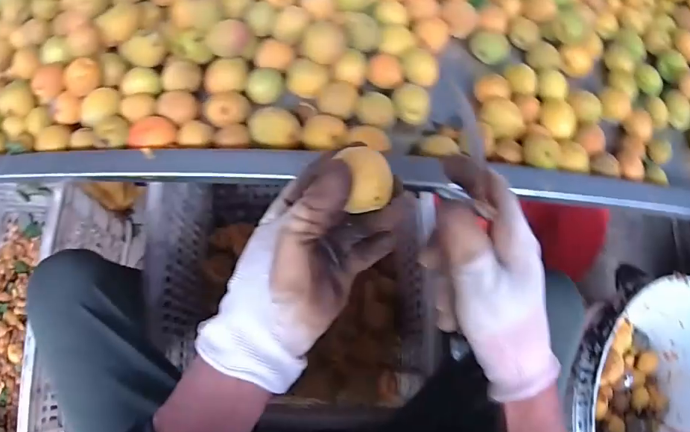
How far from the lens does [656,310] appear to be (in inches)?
24.02

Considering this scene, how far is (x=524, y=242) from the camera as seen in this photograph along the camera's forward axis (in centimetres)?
25.7

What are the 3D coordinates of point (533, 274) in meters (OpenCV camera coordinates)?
(0.113, 0.032, 0.255)

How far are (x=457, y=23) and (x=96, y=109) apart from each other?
0.41 m

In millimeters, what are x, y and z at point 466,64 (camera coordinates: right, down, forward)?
(156, -189, 539)

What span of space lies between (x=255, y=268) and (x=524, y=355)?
0.17 meters

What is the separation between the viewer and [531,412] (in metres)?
0.25

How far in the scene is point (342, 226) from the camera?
325mm

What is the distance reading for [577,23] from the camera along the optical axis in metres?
0.47

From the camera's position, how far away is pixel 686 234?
2.698 feet

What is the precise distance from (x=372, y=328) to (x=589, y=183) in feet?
1.28

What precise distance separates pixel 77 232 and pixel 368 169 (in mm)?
559

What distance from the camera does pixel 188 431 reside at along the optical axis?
0.24 metres

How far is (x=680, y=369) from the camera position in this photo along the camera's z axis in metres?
0.58

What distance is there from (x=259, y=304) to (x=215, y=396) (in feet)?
0.21

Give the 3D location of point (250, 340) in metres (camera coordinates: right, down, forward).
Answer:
(-0.053, 0.072, 0.252)

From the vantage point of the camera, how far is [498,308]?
0.788 ft
